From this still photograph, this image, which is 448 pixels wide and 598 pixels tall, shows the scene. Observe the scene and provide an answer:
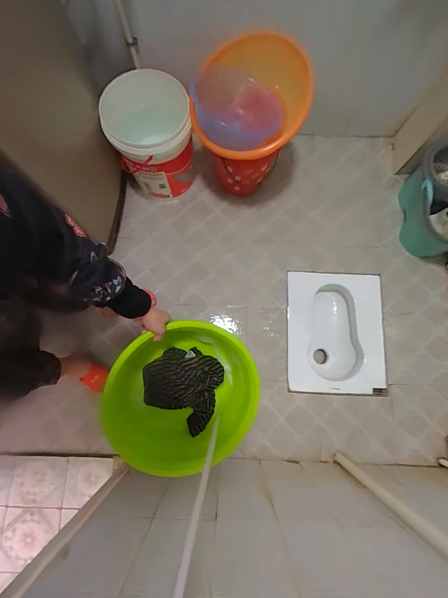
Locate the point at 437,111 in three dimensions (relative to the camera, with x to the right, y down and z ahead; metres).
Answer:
(0.848, -0.742, 1.019)

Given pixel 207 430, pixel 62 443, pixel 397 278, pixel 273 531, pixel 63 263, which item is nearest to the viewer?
pixel 63 263

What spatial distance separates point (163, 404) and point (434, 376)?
111.8 cm

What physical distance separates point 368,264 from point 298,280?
1.076 feet

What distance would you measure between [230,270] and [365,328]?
669mm

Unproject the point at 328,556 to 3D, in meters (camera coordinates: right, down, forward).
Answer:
(0.218, 0.538, 0.507)

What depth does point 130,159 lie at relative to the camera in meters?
0.98

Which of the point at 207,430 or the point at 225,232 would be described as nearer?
the point at 207,430

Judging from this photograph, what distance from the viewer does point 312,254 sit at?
116.5 centimetres

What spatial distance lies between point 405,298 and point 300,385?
62.9 centimetres

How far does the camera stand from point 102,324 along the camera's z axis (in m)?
1.11

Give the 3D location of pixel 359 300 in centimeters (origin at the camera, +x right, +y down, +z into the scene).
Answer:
(62.3, 0.9, 115.5)

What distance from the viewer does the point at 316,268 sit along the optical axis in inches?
45.31

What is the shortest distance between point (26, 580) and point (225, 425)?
0.46 metres

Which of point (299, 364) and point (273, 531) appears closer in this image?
point (273, 531)

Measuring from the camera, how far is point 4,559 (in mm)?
926

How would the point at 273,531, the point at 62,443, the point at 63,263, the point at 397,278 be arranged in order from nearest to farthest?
1. the point at 63,263
2. the point at 273,531
3. the point at 62,443
4. the point at 397,278

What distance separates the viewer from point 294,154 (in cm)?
130.2

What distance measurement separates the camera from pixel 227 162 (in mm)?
997

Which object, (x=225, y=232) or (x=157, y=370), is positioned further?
(x=225, y=232)

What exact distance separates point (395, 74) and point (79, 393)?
1.92 metres

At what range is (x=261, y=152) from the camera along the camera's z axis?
0.85 m

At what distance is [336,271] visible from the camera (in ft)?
3.78
